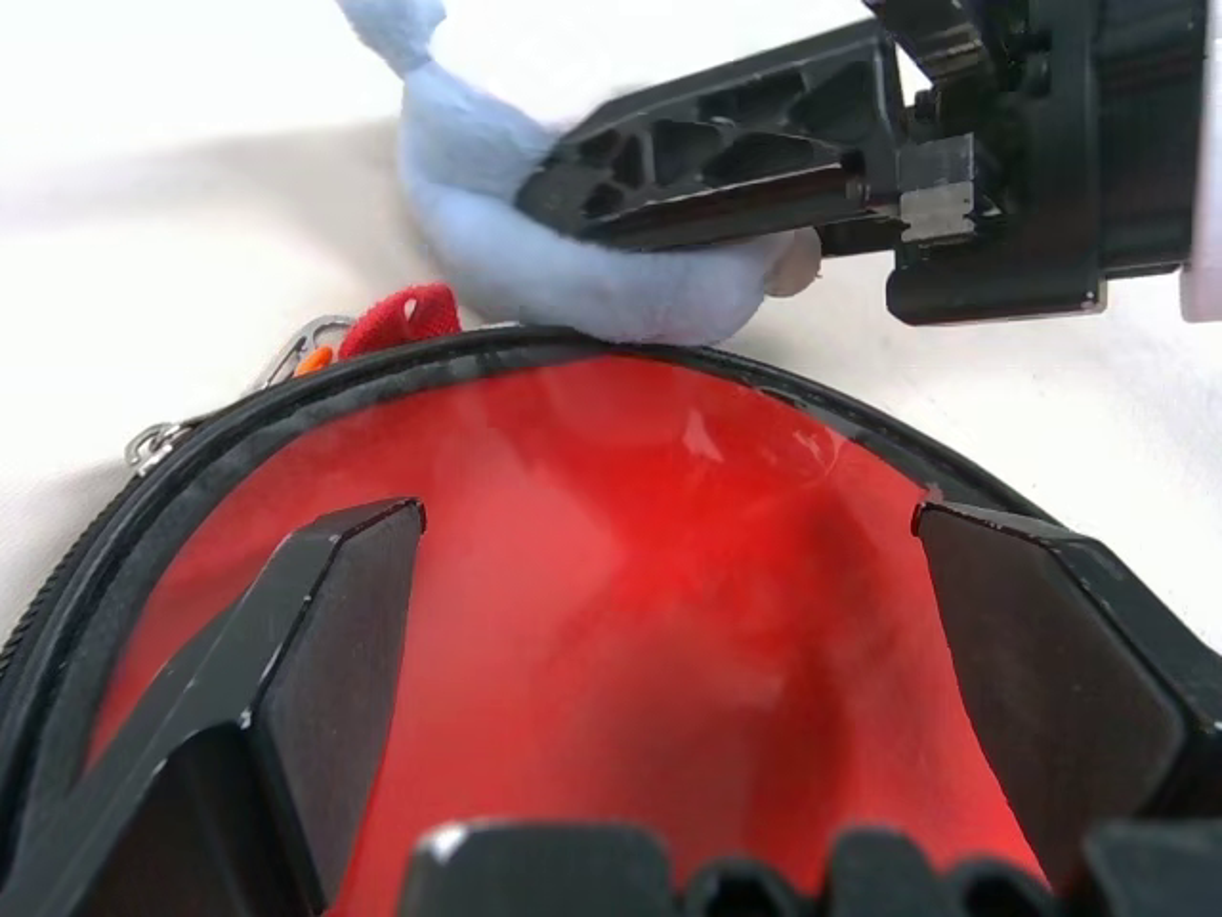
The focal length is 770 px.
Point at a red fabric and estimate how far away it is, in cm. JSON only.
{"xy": [384, 325], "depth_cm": 15.8}
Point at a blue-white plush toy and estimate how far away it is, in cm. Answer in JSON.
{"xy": [468, 148], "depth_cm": 14.4}
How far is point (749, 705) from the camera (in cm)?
11.4
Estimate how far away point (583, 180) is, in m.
0.14
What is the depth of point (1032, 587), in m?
0.08
